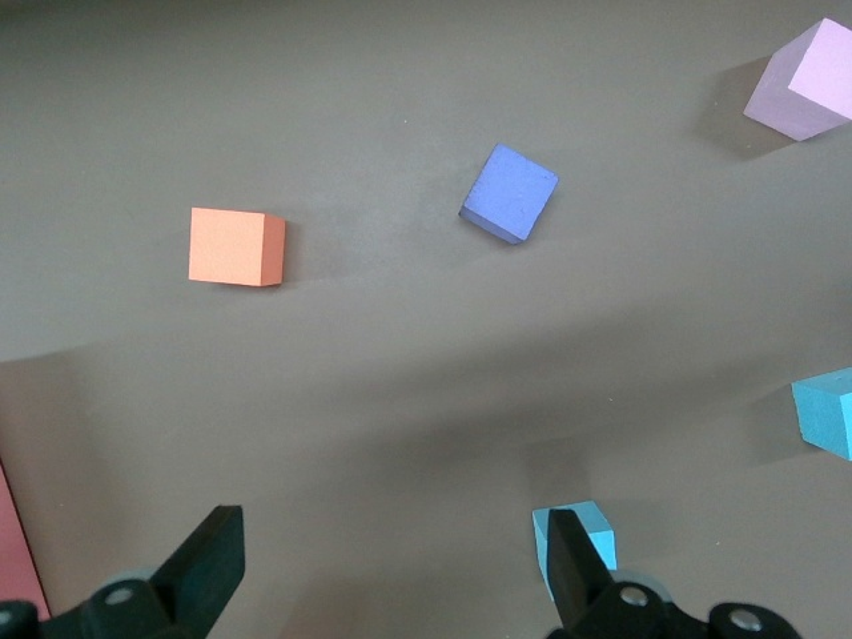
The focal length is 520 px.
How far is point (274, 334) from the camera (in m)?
0.489
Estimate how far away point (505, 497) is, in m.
0.506
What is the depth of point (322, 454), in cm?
50.1
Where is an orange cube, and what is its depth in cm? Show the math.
Location: (234, 245)
Edges: (190, 244), (283, 251)
Size in pixels = sqrt((283 - 190)^2 + (251 - 244)^2) = 93 px
True size ≈ 7.7 cm
Distance from the camera = focal length * true size / size in pixels = 520 * 7.7 / 93 = 43.1 cm
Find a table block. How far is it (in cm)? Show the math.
Location: (823, 396)
Edges: (822, 374), (822, 447)
Size in pixels = 447 - 374 = 73 px
True size ≈ 6.8 cm
Distance from the camera = focal length * true size / size in pixels = 520 * 6.8 / 73 = 48.4 cm
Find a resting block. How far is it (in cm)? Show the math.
Location: (510, 193)
Edges: (478, 178), (540, 212)
Size in pixels = sqrt((540 - 478)^2 + (212 - 178)^2) = 71 px
True size ≈ 5.7 cm
Distance from the camera = focal length * true size / size in pixels = 520 * 5.7 / 71 = 41.7 cm
